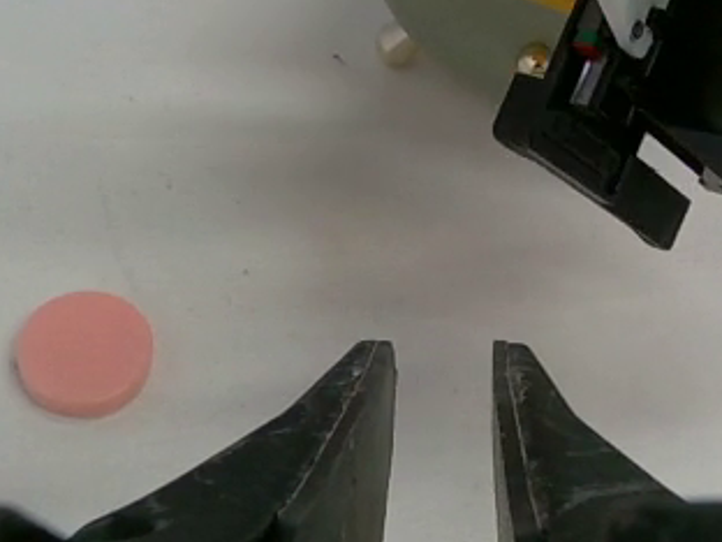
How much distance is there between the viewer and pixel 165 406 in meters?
0.418

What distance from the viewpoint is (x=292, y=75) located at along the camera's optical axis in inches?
21.36

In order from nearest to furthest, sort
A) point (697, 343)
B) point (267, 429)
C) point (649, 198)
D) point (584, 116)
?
1. point (267, 429)
2. point (584, 116)
3. point (649, 198)
4. point (697, 343)

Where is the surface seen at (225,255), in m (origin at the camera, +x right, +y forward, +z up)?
(-0.066, 0.466, 0.008)

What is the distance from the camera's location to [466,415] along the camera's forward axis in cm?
44.4

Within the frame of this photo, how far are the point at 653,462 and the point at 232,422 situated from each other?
21.1 cm

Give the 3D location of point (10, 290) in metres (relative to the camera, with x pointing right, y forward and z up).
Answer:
(-0.157, 0.432, -0.009)

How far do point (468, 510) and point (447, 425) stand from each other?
0.140ft

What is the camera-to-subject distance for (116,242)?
18.02 inches

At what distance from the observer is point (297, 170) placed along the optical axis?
50.4 centimetres

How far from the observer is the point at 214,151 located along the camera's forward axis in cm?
50.0

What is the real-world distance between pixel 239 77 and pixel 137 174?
0.092 metres

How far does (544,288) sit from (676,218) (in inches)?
7.41

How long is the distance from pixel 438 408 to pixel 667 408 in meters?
0.128

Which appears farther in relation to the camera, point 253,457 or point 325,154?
point 325,154

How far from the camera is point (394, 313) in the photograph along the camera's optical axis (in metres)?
0.468

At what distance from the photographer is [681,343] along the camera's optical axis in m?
0.497

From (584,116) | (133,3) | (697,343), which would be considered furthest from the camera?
(133,3)

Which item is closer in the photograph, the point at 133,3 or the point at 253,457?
the point at 253,457

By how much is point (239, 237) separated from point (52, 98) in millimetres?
126

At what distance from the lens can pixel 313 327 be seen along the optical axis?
17.84 inches

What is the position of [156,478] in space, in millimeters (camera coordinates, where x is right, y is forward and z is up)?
(-86, 399, -88)
